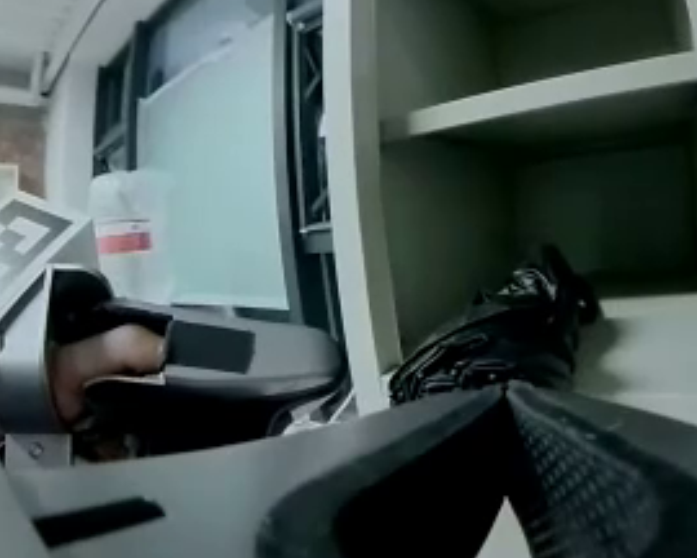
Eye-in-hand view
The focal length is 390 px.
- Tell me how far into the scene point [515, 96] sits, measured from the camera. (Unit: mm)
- Point [515, 96] lies at roughly 242 millimetres from the camera.
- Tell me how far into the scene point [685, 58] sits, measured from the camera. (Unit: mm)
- Point [685, 58] lies at roughly 151 millimetres from the camera.
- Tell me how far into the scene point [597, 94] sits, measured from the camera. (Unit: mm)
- Point [597, 94] lies at roughly 199 millimetres from the camera.
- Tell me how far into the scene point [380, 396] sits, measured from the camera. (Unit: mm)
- Point [380, 396] lies at roughly 312 millimetres from the camera.
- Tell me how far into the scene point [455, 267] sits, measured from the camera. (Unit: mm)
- Point [455, 267] lies at roughly 400 millimetres from the camera.
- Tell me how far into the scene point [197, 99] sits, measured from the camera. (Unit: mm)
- Point [197, 99] lies at roughly 2020 millimetres from the camera.
